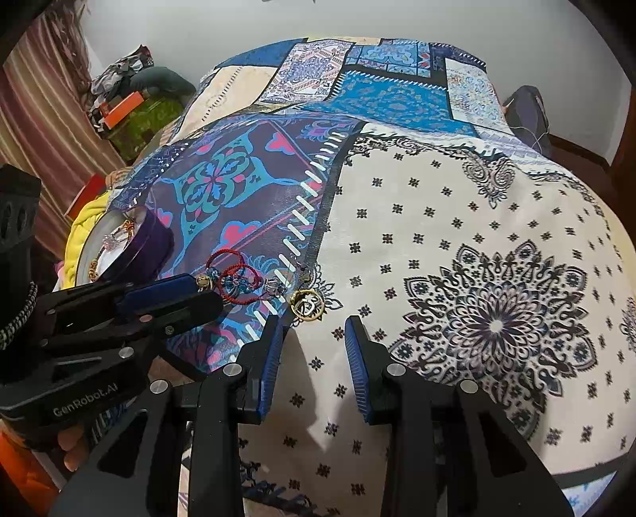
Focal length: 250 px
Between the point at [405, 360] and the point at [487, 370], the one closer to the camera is the point at [487, 370].
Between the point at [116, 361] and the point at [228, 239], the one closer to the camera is the point at [116, 361].
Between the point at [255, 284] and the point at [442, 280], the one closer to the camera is the point at [442, 280].
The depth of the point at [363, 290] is 13.8 centimetres.
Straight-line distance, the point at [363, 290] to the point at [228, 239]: 9.9 centimetres.
